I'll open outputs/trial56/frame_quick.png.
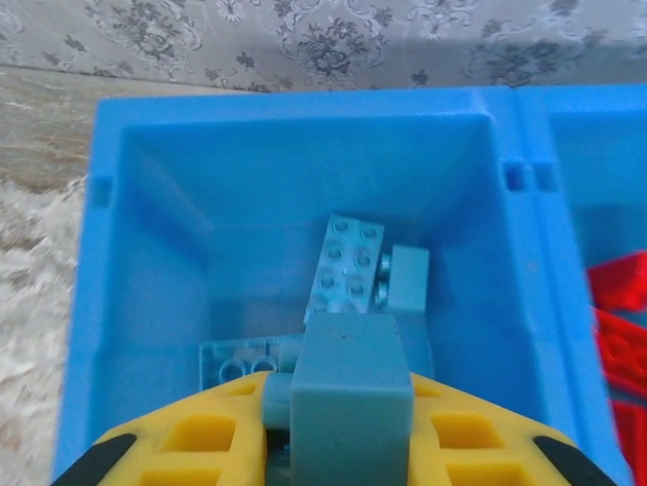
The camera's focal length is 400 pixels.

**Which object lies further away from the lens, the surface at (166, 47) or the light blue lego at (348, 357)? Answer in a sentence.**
My answer is the surface at (166, 47).

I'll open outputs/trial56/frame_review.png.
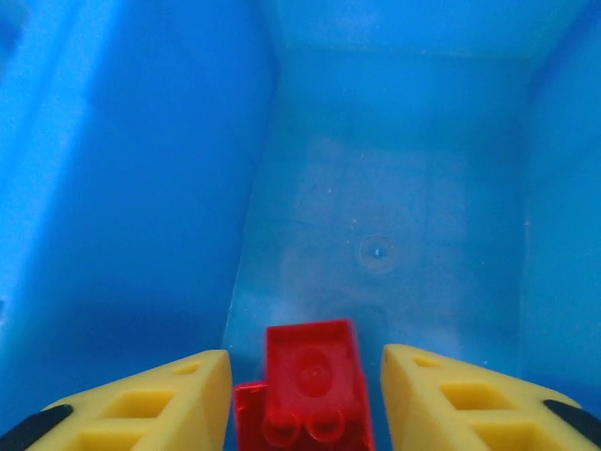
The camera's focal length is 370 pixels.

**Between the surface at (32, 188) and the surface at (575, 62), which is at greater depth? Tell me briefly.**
The surface at (575, 62), by depth.

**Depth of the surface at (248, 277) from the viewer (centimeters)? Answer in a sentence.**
I'd say 17.0 centimeters.

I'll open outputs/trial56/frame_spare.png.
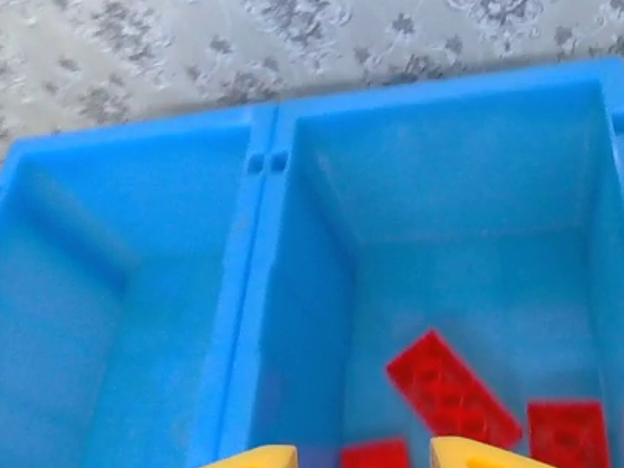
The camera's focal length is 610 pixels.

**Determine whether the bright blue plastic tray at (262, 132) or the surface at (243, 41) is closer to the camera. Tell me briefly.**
Closer: the bright blue plastic tray at (262, 132)

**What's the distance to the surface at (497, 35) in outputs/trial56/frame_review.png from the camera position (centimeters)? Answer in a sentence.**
The depth is 17.0 centimeters.

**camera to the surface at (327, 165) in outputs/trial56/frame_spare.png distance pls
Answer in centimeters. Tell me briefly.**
Approximately 29.9 centimeters.

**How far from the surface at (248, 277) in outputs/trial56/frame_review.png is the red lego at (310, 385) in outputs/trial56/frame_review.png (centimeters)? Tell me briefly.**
Somewhere around 6.1 centimeters.

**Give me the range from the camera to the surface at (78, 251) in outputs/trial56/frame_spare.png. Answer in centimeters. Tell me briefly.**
Depth: 35.6 centimeters.

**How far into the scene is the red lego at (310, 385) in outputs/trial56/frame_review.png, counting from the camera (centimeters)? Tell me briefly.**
12.4 centimeters or so.

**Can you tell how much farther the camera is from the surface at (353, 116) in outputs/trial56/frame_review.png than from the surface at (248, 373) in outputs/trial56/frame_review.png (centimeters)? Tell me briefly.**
About 2.8 centimeters further away.

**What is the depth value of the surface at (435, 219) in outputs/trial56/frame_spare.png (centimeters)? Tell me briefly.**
32.9 centimeters from the camera.

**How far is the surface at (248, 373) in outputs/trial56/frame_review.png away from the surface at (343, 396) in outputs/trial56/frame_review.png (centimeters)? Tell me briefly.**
Around 5.2 centimeters, point to point.

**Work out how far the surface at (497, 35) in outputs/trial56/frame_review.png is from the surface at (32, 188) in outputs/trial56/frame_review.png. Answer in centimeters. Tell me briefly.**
Roughly 19.3 centimeters in a straight line.

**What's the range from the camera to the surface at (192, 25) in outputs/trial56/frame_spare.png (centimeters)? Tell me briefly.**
About 37.1 centimeters.

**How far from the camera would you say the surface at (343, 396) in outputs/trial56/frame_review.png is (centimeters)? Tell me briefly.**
Close to 12.2 centimeters.

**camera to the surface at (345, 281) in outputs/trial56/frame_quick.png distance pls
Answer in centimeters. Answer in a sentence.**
It's 22.0 centimeters away.

